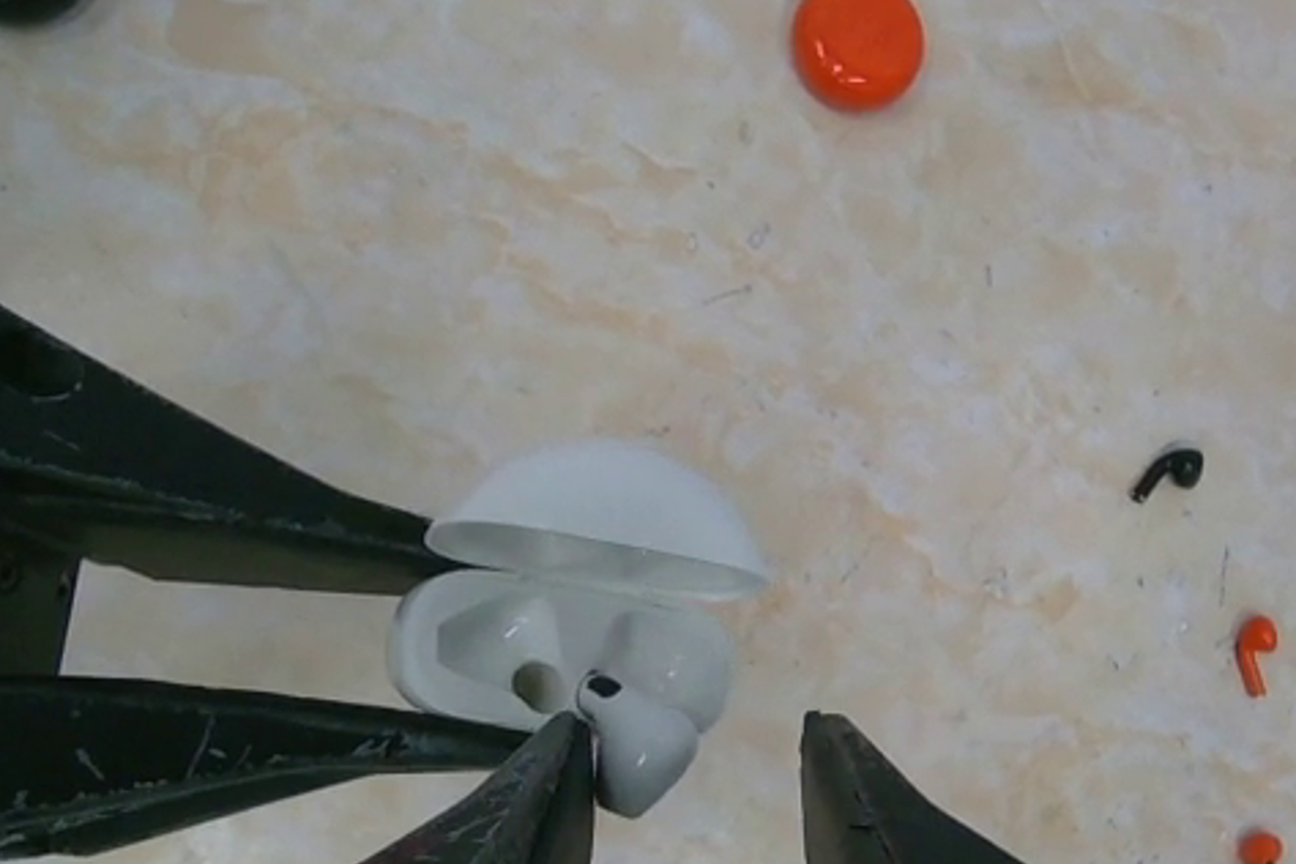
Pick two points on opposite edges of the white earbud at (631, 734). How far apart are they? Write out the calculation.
Actual span ≈ 1.5 cm
Edges: (601, 796), (649, 698)
Apparent span = sqrt((649 - 601)^2 + (796 - 698)^2) = 109 px
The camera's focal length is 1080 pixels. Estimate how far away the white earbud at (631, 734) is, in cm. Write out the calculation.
Distance from the camera = focal length * actual span / apparent span = 1080 * 1.5 / 109 = 14.9 cm
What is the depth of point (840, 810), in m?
0.106
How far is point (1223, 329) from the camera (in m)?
0.434
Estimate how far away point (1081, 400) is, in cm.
41.5
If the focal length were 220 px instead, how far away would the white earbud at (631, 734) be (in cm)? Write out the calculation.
Distance from the camera = focal length * actual span / apparent span = 220 * 1.5 / 109 = 3.0 cm
